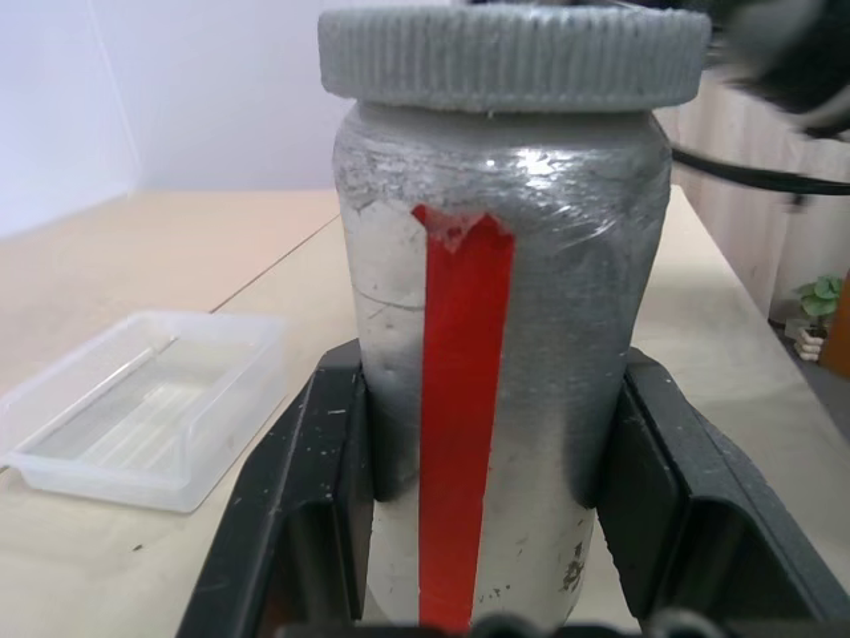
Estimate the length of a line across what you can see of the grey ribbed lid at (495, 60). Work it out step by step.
Actual size: about 4.6 cm
Edges: (320, 60), (703, 60)
Size in pixels = 703 - 320 = 383 px
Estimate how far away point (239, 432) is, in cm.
25.2
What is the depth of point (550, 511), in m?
0.079
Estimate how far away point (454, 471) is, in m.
0.072
